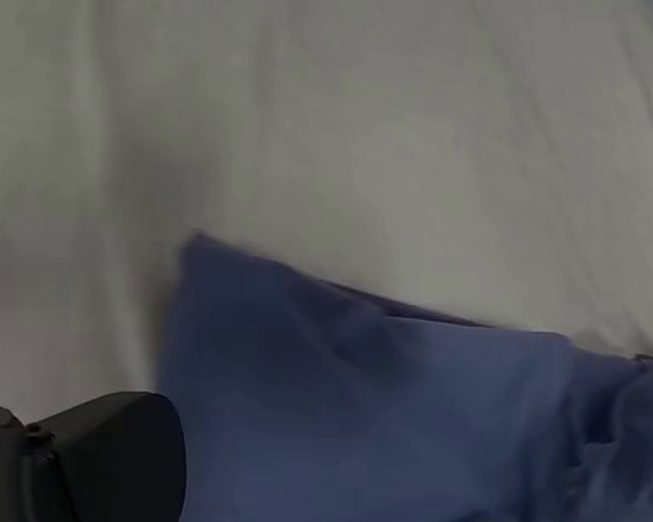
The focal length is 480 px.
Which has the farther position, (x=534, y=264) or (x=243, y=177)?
(x=534, y=264)

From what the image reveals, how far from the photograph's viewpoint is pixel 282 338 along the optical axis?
20.3 cm

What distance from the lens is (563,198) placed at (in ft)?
1.140

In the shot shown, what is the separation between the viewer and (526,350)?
0.240m

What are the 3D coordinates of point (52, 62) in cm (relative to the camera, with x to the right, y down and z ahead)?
(-13.9, -8.6, 20.2)

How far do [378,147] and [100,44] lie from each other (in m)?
0.166

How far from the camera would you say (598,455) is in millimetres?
238

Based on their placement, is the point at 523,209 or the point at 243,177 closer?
the point at 243,177

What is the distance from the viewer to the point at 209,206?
0.220 m

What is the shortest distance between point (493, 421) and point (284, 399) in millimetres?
108

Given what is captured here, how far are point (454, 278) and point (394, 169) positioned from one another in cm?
7.3

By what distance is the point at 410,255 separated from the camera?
0.263 m

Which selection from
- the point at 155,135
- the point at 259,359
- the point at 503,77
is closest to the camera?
the point at 259,359

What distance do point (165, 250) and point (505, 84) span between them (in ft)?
1.013

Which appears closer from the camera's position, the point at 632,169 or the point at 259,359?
the point at 259,359

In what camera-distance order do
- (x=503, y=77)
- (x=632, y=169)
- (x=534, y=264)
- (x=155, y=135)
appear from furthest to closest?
(x=632, y=169)
(x=503, y=77)
(x=534, y=264)
(x=155, y=135)

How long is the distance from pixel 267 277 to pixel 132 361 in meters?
0.067

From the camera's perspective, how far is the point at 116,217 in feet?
0.652

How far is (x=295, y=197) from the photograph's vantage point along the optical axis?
24.3cm

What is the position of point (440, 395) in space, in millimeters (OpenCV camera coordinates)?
(51, 65, 218)

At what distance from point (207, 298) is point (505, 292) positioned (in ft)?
0.593

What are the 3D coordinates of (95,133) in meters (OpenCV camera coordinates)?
(-0.108, -0.052, 0.203)

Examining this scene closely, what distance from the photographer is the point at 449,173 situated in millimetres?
298
